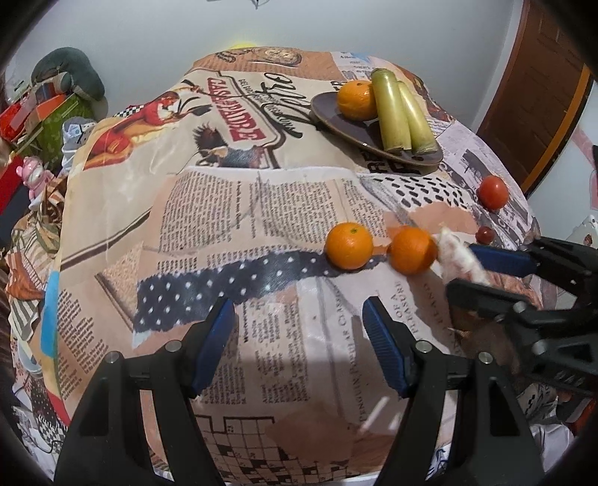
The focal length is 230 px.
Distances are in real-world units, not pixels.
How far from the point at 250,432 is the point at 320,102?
1.165 feet

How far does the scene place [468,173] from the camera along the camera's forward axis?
27.2 centimetres

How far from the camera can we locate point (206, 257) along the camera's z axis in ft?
0.507

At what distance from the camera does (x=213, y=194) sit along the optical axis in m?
0.183

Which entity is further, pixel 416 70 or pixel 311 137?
pixel 416 70

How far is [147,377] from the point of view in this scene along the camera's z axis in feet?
0.182

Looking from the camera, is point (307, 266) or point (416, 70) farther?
point (416, 70)

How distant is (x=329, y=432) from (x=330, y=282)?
9.8 centimetres

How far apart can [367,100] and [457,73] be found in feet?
6.075

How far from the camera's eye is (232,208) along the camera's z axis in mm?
175

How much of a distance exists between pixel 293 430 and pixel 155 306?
4.86 inches

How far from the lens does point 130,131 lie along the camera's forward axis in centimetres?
20.2

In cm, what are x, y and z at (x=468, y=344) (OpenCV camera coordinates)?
(12.2, 7.5, 12.1)

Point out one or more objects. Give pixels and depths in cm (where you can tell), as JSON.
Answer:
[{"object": "oranges", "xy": [349, 244], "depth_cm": 15.0}, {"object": "wooden door", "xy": [542, 93]}, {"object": "newspaper-print cloth", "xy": [231, 208], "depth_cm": 17.5}]

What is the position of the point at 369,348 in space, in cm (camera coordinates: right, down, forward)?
(4.3, 6.6, 12.5)

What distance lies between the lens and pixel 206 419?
0.099 m

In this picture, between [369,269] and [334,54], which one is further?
[334,54]

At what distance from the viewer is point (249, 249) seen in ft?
0.514
